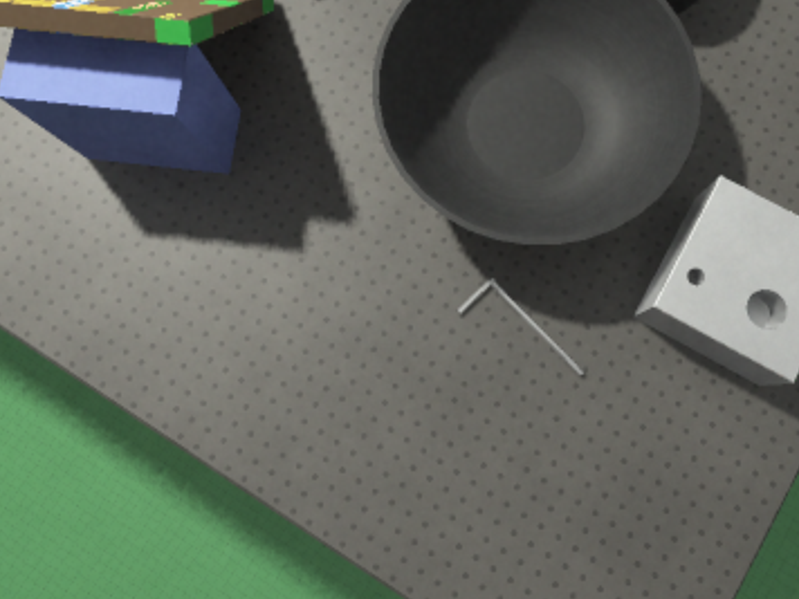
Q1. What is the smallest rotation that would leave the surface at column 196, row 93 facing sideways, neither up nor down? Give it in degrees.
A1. 0

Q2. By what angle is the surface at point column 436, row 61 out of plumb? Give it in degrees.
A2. 45

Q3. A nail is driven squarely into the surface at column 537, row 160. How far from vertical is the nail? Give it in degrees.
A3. 0

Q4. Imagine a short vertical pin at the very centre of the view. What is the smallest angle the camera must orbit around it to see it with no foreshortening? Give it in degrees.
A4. 80

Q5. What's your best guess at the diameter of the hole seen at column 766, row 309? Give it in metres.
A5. 0.018

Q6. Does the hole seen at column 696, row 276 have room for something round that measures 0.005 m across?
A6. yes

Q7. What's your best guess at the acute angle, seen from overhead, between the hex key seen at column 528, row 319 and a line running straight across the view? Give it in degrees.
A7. 47

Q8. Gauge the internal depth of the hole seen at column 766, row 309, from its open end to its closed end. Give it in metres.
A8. 0.016

